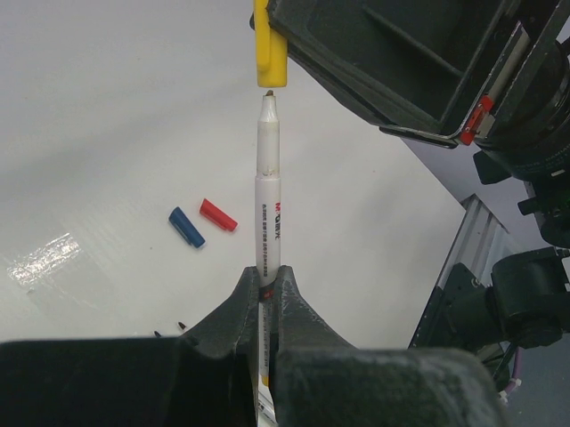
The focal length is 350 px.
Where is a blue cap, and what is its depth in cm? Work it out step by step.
Position in the image: (185, 227)
Edges: (172, 211), (200, 248)
Size in the image = √((200 − 172)² + (248 − 211)²) = 46 px
Actual size ≈ 4.2 cm
Depth = focal length × actual size ÷ size in the image = 350 × 4.2 ÷ 46 = 32.0 cm
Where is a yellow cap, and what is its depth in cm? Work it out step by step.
Position in the image: (269, 45)
Edges: (256, 44), (287, 42)
Size in the image = √((287 − 256)² + (44 − 42)²) = 31 px
Actual size ≈ 1.1 cm
Depth = focal length × actual size ÷ size in the image = 350 × 1.1 ÷ 31 = 12.4 cm
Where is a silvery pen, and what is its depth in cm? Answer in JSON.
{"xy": [268, 197], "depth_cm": 12.4}
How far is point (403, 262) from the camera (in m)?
0.46
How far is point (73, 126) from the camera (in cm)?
31.5
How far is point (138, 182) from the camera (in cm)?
32.2
